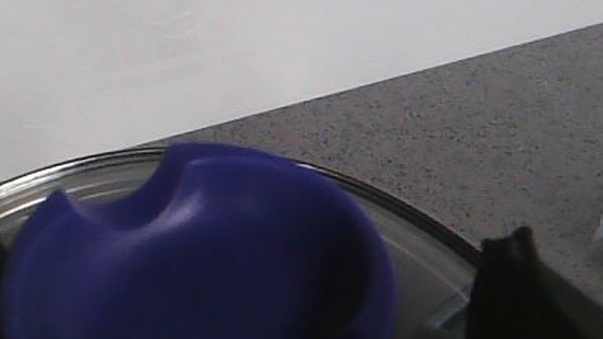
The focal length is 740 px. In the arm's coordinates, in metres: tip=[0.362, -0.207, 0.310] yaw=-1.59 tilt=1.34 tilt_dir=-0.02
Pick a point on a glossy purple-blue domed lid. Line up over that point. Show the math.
Glossy purple-blue domed lid: at (191, 317)
Spot straight below the gripper: (242, 316)
Offset right in the image ≈ -0.008 m
Offset up in the image ≈ 0.000 m
Image right, in the arm's axes = (cos(yaw), sin(yaw)) = (cos(-1.59), sin(-1.59)) = (-0.019, -1.000)
Image up, in the arm's axes = (-sin(yaw), cos(yaw)) = (1.000, -0.019)
Move = offset right * image right + offset up * image up = -0.008 * (-0.019, -1.000) + 0.000 * (1.000, -0.019) = (0.000, 0.008) m
New position = tip + move = (0.362, -0.207) + (0.000, 0.008) = (0.362, -0.199) m
Distance to move = sqrt(0.000^2 + 0.008^2) = 0.008 m
Lined up before the move (within 0.02 m)? 0.008 < 0.02, so yes
